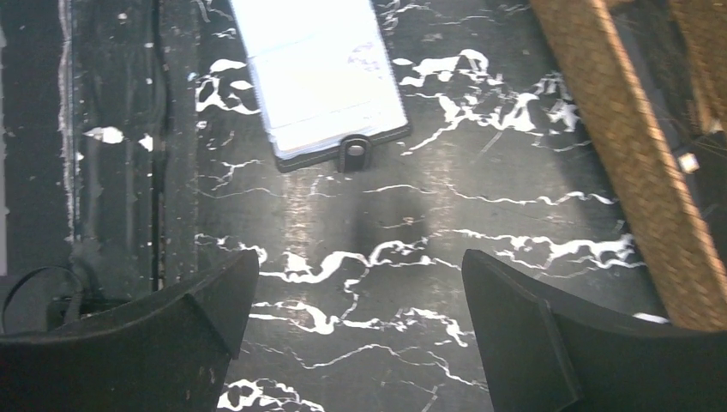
Are the camera and the surface at (255, 351) separated by more than 20 inches?
No.
What is the distance between the camera and the card holder at (318, 69)? Roughly is fine.
Somewhere near 10 inches.
Verify: the surface at (331, 373) has smaller depth from the camera than the surface at (497, 287).
No.
